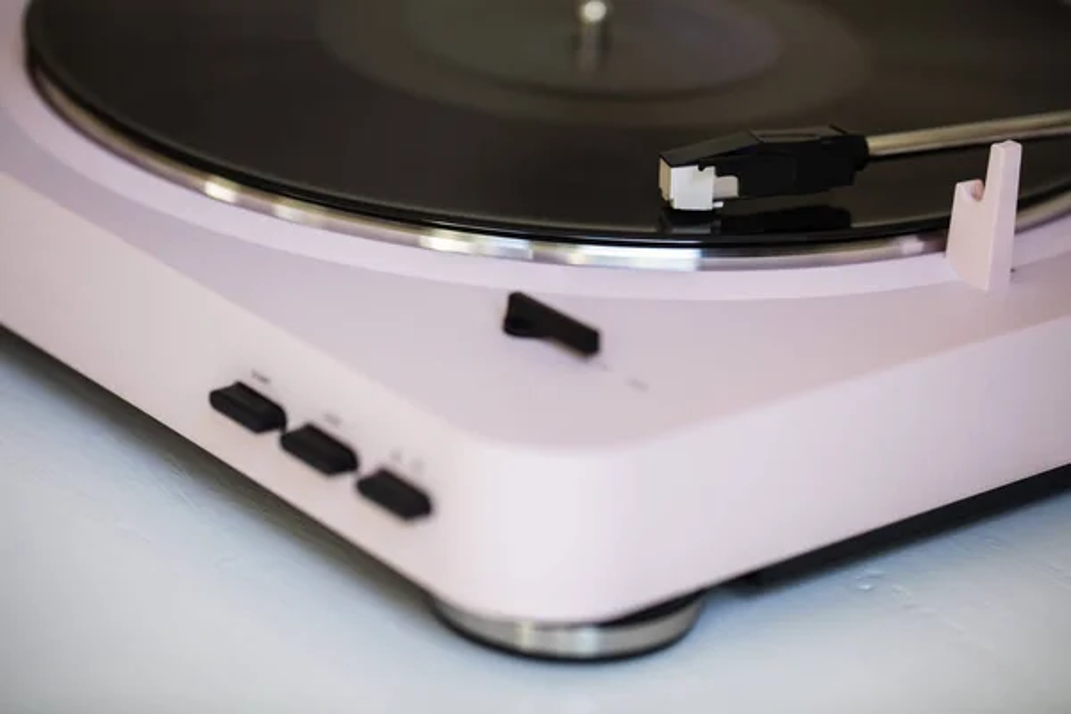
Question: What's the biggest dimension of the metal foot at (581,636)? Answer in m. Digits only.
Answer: 0.049

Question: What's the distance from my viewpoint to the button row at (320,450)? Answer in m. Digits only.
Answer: 0.521

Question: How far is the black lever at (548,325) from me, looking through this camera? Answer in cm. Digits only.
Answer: 52.5

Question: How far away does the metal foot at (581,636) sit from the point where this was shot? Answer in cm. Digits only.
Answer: 53.4

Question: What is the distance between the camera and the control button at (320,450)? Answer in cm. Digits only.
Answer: 52.1

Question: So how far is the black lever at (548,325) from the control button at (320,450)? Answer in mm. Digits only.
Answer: 50

